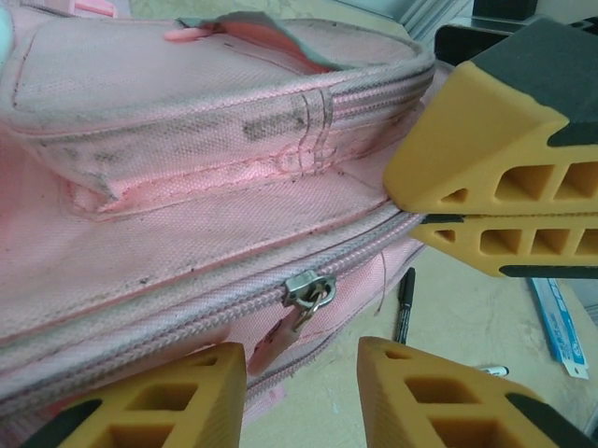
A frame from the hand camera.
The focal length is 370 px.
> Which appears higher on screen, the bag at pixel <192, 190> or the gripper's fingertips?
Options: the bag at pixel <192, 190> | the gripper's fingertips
the bag at pixel <192, 190>
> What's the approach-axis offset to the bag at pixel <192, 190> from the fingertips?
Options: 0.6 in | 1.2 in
0.6 in
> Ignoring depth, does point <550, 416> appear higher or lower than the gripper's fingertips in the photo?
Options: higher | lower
lower
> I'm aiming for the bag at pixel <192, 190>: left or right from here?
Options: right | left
left
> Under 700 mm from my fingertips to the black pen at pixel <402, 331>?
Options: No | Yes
Yes
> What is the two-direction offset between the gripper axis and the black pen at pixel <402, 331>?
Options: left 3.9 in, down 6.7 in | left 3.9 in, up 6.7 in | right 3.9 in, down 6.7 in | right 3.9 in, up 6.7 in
right 3.9 in, down 6.7 in
